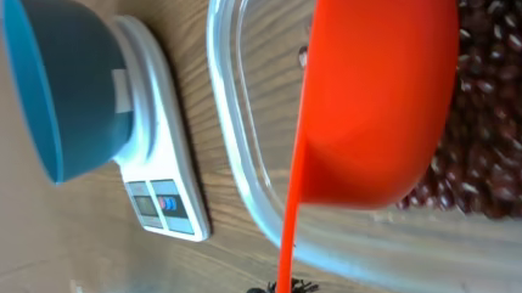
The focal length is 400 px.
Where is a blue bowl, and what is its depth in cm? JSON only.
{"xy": [66, 60], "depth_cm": 27.9}
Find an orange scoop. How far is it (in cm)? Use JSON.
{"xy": [382, 46], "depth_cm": 9.4}
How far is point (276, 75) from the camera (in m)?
0.244
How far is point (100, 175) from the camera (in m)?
0.622
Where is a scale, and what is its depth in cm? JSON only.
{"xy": [152, 157], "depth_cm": 36.7}
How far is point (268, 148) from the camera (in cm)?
26.8
